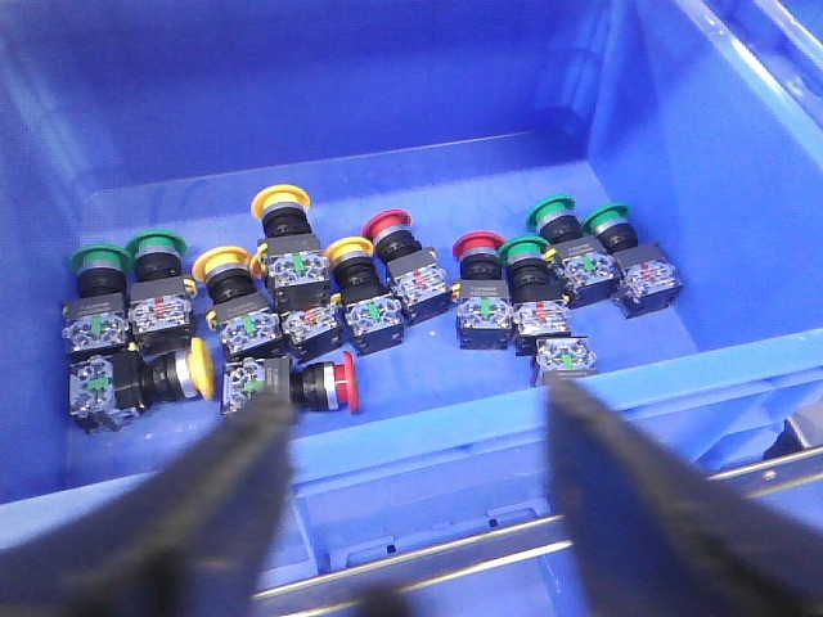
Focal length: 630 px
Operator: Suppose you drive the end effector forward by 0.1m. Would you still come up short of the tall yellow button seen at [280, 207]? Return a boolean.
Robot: true
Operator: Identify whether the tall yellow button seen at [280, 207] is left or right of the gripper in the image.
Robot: From the hand's current position, the tall yellow button seen at [280, 207] is to the left.
